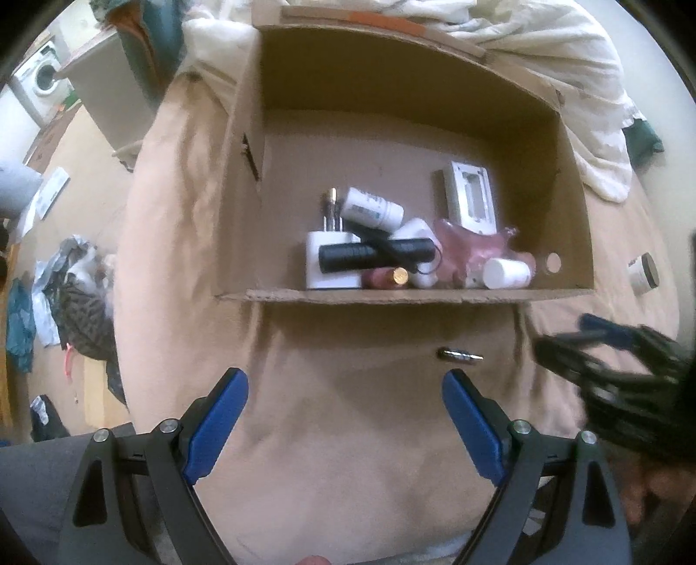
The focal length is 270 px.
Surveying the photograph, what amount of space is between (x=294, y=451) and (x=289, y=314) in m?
0.106

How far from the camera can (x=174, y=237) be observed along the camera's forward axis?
0.200 meters

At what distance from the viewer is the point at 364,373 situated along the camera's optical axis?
0.650ft

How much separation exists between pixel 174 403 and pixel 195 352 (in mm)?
47

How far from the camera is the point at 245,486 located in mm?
160

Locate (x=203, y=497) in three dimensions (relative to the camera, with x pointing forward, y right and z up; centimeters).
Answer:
(15.0, -11.7, -16.6)

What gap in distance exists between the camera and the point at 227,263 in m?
0.123

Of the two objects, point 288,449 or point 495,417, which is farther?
point 288,449

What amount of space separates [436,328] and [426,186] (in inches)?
5.18

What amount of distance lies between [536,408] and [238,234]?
30.7 centimetres

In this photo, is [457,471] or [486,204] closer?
[457,471]

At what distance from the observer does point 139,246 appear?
0.195 m

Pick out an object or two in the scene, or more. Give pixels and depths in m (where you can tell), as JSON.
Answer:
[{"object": "small jar", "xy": [644, 276]}, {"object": "rumpled white blanket", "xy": [566, 65]}, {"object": "white plug", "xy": [313, 269], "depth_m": 0.187}, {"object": "black torch", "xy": [374, 254], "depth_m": 0.178}, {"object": "open cardboard box", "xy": [435, 109], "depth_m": 0.202}]

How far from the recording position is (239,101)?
0.106 m

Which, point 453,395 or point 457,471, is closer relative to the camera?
point 453,395

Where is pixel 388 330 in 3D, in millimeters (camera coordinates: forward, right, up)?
(209, 34, -28)

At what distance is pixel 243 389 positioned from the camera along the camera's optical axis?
0.348 ft

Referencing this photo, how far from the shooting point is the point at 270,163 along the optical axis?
0.205 m
